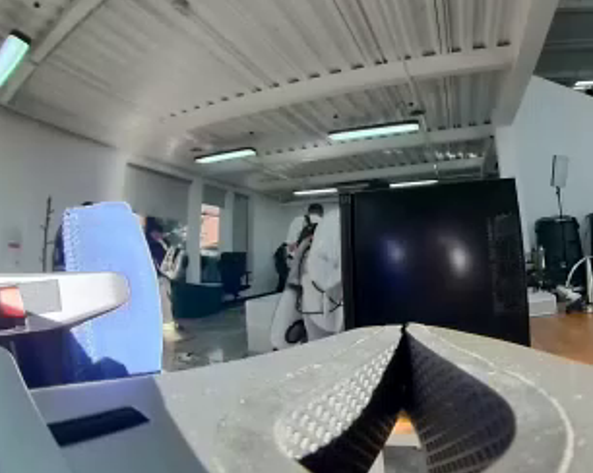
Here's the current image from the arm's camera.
point (402, 297) z-depth: 0.6 metres
lens-to-point (528, 218) distance: 3.2 metres
real distance point (402, 297) to point (237, 344): 3.8 metres
